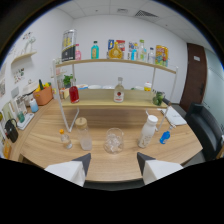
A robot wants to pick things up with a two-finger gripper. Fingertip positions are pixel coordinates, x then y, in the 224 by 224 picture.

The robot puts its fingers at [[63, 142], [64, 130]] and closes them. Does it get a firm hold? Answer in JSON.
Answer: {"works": true}

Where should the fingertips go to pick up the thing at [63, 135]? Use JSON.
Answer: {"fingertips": [[58, 139], [69, 133]]}

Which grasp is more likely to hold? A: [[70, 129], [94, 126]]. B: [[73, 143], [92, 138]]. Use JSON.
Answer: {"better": "A", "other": "misses"}

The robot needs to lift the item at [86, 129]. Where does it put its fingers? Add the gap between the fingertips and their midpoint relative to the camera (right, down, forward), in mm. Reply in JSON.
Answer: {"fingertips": [[74, 130], [90, 126]], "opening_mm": 59, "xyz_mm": [-100, 54, 281]}

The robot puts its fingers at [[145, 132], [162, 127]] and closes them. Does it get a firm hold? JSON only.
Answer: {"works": false, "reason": "slips"}

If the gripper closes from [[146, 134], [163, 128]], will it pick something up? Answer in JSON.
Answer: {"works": false, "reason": "misses"}

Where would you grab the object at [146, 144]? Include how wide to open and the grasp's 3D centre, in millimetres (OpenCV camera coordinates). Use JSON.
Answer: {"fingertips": [[142, 122], [157, 128]], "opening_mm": 62, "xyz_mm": [138, 47, 291]}

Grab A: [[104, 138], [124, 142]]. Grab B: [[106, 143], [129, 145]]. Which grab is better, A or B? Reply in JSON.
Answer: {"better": "A", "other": "slips"}

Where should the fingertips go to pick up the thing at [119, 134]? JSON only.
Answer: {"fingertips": [[102, 139], [125, 141]]}

